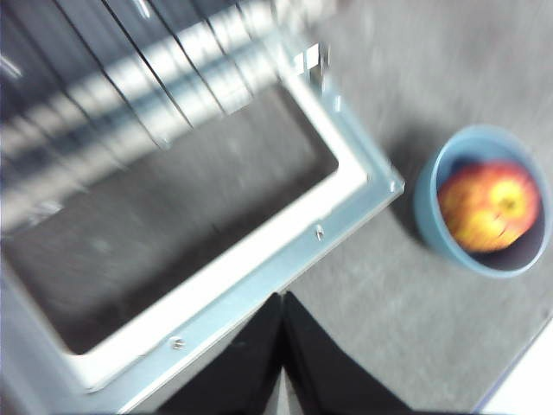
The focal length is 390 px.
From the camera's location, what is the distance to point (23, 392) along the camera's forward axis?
0.22m

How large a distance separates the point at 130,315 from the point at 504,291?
0.34 m

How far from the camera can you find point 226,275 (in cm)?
26.4

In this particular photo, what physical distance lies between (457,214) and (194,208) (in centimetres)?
21.8

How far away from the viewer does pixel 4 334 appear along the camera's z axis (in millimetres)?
222

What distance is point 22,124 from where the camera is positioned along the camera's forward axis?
226 mm

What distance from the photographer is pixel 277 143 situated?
13.38 inches

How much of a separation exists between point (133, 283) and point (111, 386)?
0.07 meters

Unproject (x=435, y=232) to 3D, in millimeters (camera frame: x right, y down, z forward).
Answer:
(122, 20, 316)

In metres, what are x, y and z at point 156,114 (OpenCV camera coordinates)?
(-0.087, -0.064, 0.271)

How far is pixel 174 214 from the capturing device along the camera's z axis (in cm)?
30.2

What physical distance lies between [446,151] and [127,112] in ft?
0.84

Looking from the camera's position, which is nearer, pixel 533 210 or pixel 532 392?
pixel 533 210

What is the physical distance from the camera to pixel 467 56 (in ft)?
1.40

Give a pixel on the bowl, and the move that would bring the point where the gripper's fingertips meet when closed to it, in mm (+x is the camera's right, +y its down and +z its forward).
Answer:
(428, 203), offset (116, -33, 193)

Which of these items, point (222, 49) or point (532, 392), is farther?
point (532, 392)

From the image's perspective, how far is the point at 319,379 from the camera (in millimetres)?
73

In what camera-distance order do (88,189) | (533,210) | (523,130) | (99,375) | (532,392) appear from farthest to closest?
(523,130), (532,392), (533,210), (88,189), (99,375)
